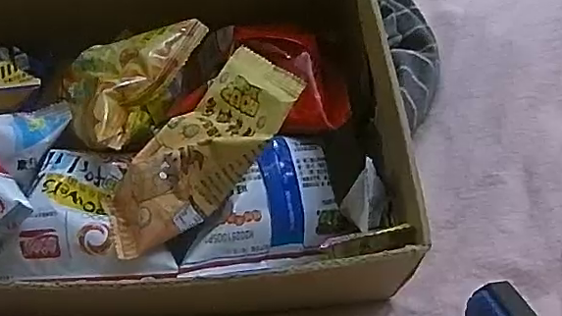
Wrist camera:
In image terms, the vertical direction the open cardboard box at 143,298 must move to reach the yellow bag at 133,82 is up.
The open cardboard box at 143,298 is offset from the tan peanut packet at 212,151, in the camera's directions, by 2.8 cm left, 6.0 cm down and 1.7 cm back.
